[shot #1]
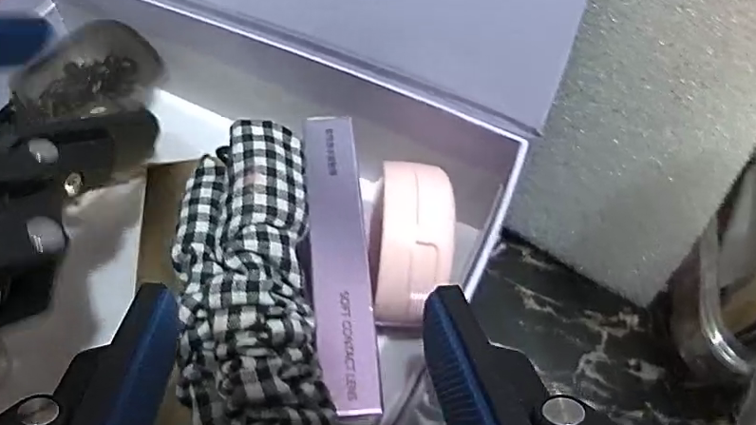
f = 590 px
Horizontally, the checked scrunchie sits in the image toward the left.
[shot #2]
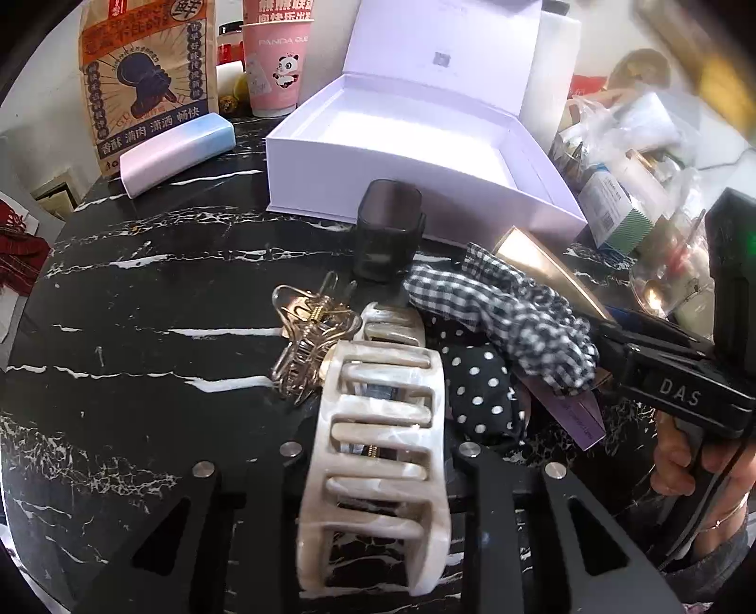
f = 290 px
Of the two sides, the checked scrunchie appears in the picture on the right.
